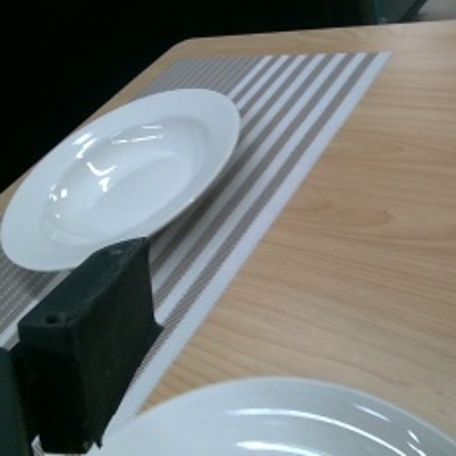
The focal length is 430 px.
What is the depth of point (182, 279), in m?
0.28
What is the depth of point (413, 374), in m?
0.20
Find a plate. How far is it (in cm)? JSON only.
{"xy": [131, 170], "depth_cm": 39.3}
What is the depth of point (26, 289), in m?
0.34
